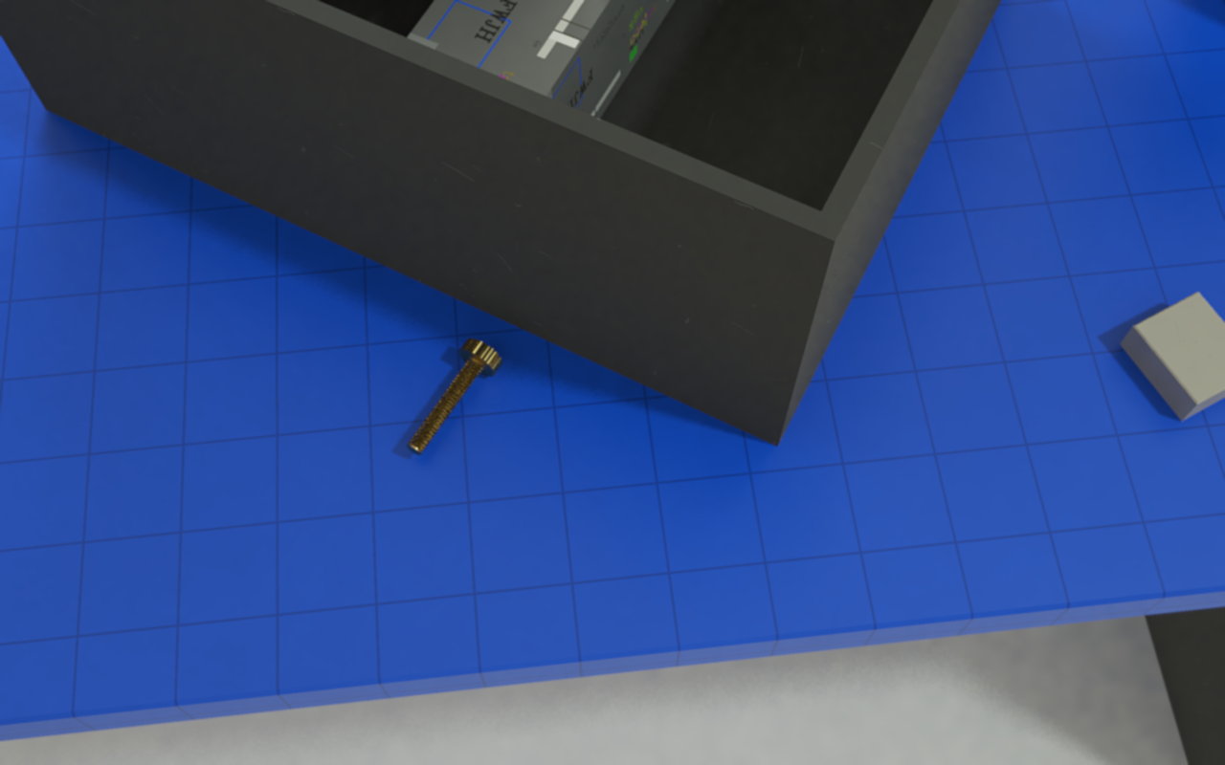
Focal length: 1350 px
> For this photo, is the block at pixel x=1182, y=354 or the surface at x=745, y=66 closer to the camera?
block at pixel x=1182, y=354
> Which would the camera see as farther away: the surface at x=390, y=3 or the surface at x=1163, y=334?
surface at x=390, y=3
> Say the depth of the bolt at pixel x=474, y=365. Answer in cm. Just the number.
59.6
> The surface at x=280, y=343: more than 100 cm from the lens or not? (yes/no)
no
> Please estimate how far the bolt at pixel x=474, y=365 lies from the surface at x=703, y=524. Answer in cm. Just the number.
12.3
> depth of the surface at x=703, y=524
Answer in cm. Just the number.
57.7
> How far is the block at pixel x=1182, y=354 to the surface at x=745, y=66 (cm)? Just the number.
25.2
